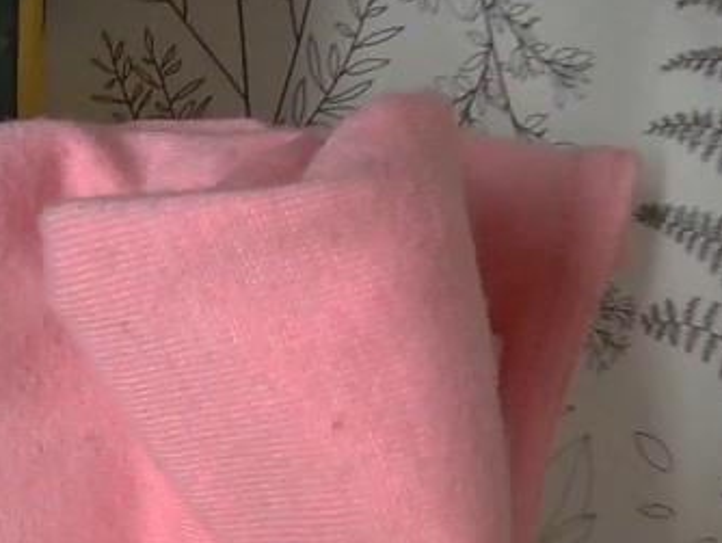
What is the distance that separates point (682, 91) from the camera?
0.170 metres

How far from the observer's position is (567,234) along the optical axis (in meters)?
0.147

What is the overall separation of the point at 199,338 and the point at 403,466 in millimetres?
19

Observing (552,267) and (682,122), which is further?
(682,122)

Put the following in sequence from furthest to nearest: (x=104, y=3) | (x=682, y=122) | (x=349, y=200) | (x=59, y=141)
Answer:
1. (x=682, y=122)
2. (x=104, y=3)
3. (x=59, y=141)
4. (x=349, y=200)

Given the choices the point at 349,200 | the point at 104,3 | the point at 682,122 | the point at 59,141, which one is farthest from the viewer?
the point at 682,122

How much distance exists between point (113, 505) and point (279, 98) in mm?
78

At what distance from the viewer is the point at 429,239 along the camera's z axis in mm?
70

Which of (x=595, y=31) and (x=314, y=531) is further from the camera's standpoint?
(x=595, y=31)

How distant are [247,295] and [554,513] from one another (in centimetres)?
12.2

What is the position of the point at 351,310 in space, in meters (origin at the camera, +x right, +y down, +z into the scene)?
(-0.001, 0.003, 0.068)

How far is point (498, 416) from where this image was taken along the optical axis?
7.5 cm

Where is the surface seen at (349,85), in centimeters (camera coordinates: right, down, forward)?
(-0.2, -3.3, 15.4)

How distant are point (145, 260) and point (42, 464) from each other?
47 mm

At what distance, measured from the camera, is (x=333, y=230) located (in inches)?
2.64

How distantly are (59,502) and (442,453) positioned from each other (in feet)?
0.187

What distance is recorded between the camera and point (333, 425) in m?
0.068

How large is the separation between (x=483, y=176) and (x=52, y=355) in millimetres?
76

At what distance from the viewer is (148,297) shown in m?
0.069

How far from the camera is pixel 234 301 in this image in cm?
6.8

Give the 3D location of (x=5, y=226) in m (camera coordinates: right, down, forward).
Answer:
(-0.040, -0.005, 0.098)

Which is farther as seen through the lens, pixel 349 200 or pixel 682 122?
pixel 682 122

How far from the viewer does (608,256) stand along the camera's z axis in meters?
0.148
